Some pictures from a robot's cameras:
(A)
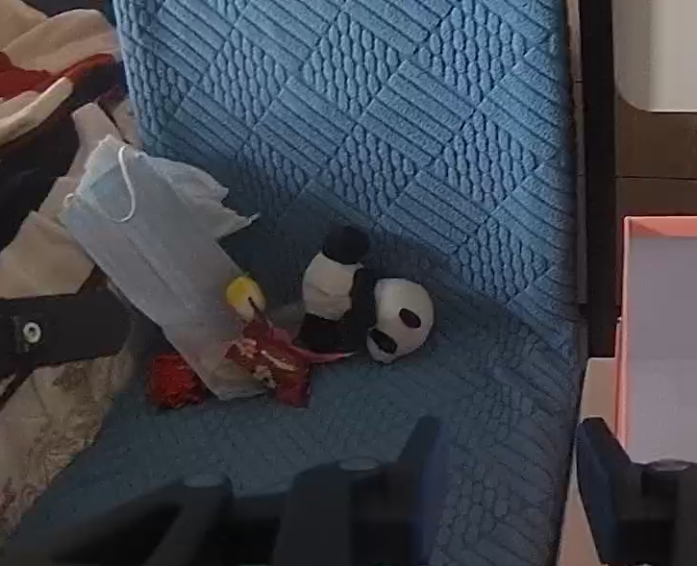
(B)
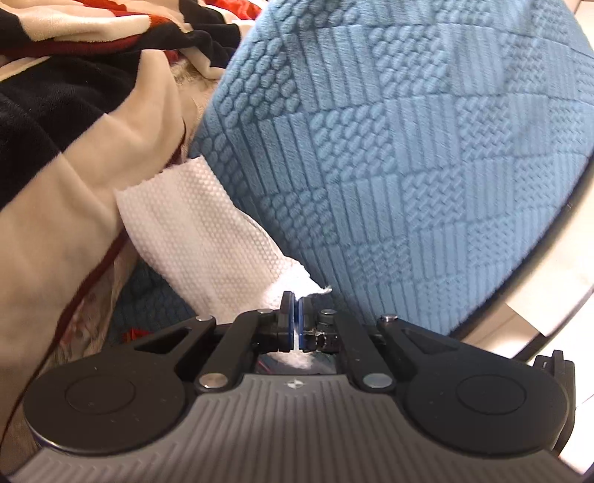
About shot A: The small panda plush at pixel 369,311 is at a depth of 534 millimetres.
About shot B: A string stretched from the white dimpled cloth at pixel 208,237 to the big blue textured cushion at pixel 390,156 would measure 149 millimetres.
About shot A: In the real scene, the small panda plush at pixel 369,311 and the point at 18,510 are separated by 310 millimetres, point to point.
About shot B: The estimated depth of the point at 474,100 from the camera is 175 millimetres.
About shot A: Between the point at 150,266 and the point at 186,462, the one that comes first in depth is the point at 186,462.
